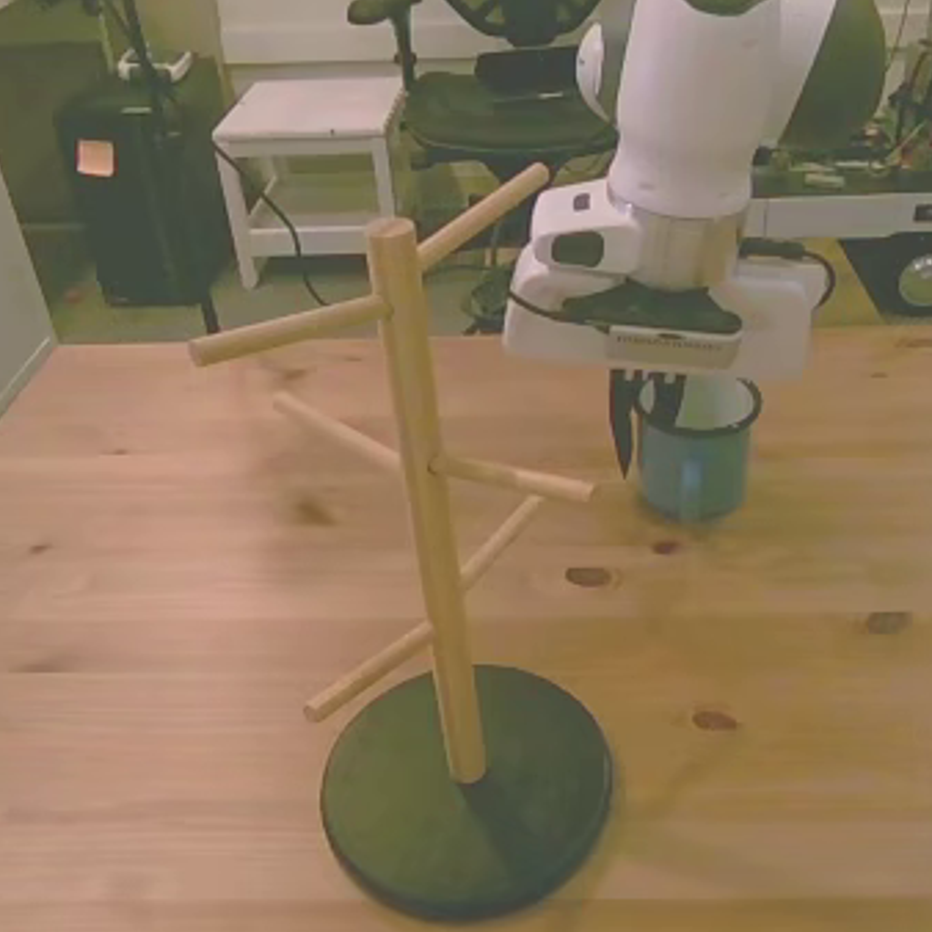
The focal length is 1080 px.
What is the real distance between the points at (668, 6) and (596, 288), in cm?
17.9
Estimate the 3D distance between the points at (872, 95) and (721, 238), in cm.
14.0
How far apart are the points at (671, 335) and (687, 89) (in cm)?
17.1
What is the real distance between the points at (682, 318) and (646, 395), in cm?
6.8
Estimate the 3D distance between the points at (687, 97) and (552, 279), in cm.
14.6
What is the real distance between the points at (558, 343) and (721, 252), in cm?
12.4
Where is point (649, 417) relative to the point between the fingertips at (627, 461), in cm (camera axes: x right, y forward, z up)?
1.2, -3.7, 3.2
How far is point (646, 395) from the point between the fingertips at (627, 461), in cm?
6.8
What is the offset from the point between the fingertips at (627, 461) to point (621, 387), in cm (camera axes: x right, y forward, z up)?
-0.8, -5.1, 5.3
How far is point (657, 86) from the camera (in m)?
0.588
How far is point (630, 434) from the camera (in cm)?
75.8
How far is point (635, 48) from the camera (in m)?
0.595
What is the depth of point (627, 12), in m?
0.645
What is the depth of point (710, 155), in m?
0.603
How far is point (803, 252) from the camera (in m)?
0.677
